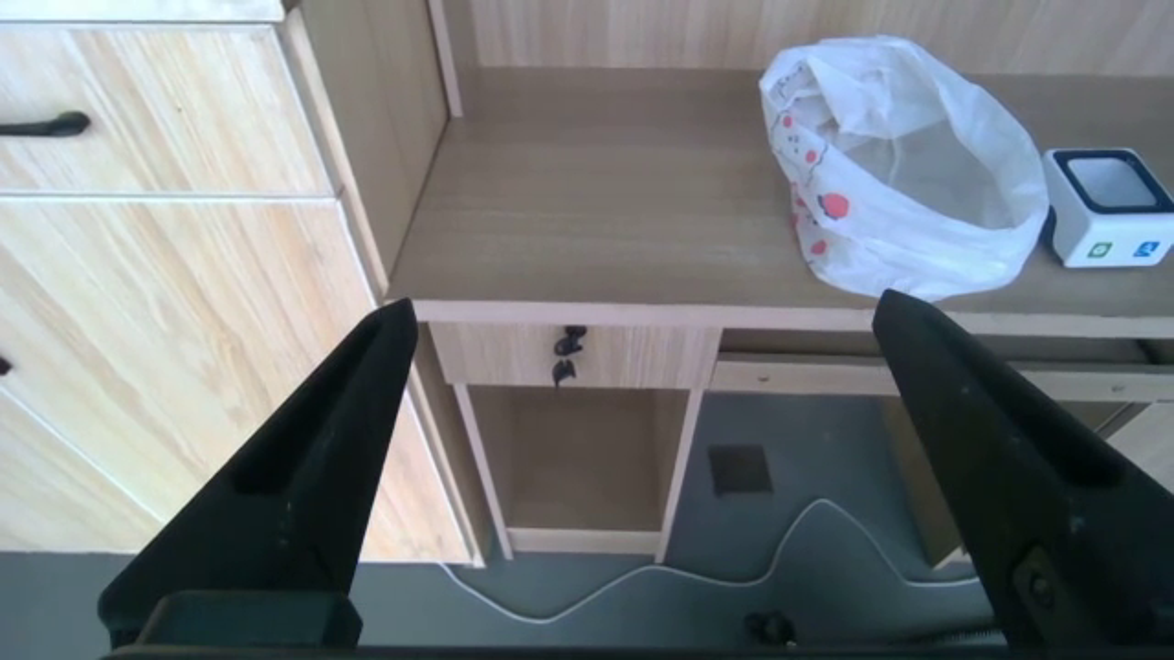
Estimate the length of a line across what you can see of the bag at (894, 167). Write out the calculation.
Physical size ≈ 24.8 cm
Opposite edges: (791, 188), (1032, 140)
Size in the image = sqrt((1032 - 791)^2 + (188 - 140)^2) = 246 px
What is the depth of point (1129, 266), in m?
0.598
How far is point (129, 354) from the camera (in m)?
0.603
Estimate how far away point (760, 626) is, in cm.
100.1
